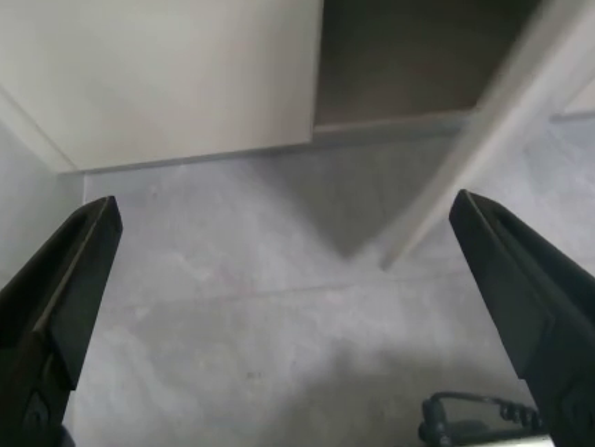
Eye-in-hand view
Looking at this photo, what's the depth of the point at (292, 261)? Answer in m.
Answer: Around 0.788 meters
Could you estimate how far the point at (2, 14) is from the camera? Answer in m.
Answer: Around 0.419 meters
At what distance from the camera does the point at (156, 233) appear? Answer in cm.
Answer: Around 79.1 centimeters
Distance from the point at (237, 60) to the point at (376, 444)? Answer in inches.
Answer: Around 24.3 inches
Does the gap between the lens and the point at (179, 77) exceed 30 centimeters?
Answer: Yes
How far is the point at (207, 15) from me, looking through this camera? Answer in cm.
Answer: Around 46.9 centimeters
